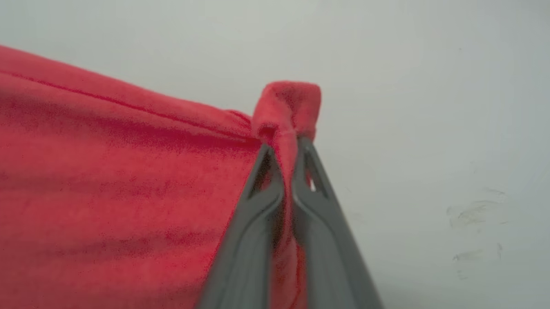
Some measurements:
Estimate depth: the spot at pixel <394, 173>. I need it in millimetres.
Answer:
approximately 570 millimetres
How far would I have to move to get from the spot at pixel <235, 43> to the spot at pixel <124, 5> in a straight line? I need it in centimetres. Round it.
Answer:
approximately 18 centimetres
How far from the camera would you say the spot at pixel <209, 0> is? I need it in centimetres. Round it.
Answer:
approximately 50 centimetres
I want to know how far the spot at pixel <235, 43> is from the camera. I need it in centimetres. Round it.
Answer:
approximately 52 centimetres
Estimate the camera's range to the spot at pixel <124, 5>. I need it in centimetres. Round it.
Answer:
approximately 52 centimetres
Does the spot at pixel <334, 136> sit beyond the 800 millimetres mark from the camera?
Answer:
no
